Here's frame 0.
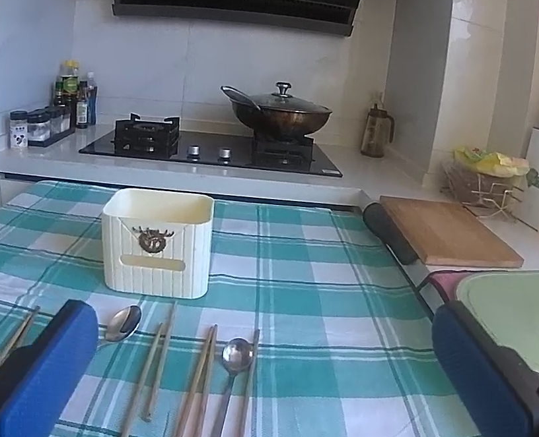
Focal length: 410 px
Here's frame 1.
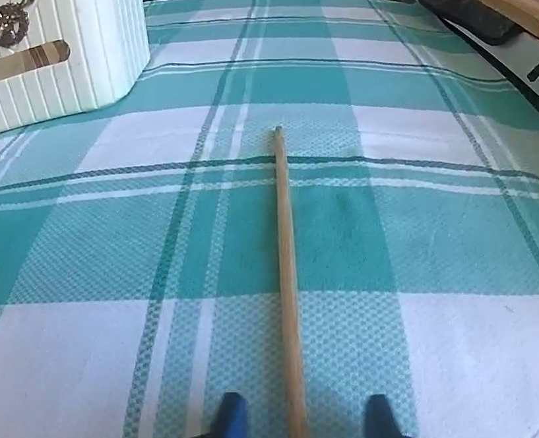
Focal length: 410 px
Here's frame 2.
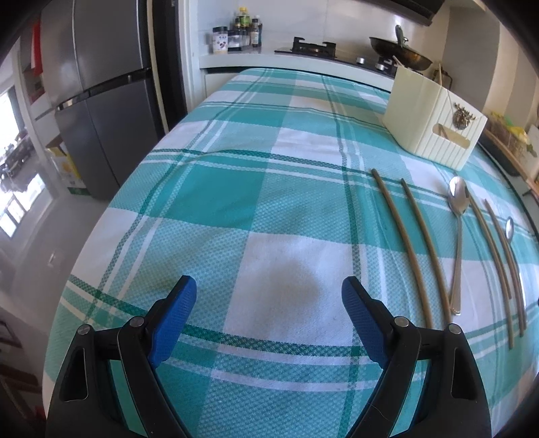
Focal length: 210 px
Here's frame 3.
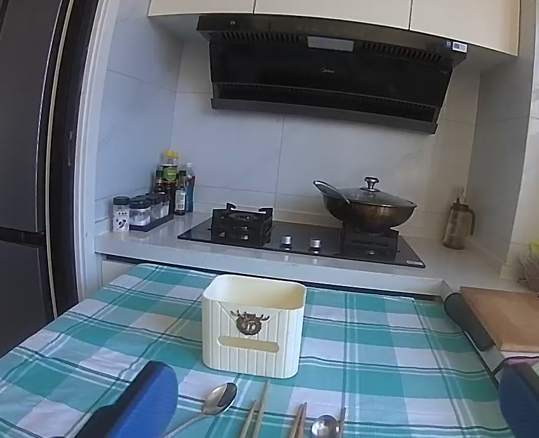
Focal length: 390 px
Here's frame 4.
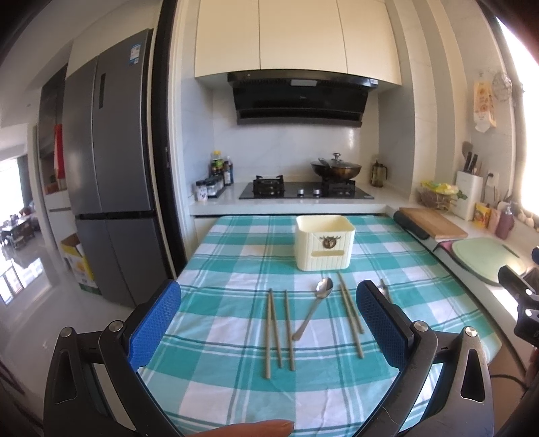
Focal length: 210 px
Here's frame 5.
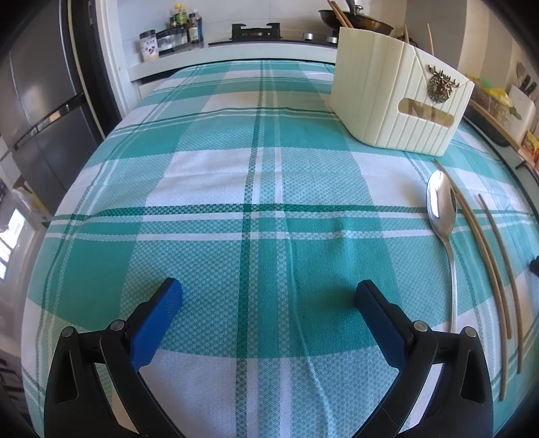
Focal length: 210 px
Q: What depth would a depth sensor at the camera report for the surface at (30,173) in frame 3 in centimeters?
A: 107.0 cm
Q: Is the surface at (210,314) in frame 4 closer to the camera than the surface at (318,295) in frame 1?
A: No
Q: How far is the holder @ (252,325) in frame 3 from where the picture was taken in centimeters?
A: 58.3 cm
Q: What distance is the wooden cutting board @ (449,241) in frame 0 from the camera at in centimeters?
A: 70.6 cm
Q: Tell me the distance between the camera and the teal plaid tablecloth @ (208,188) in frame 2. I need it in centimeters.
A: 17.9 cm
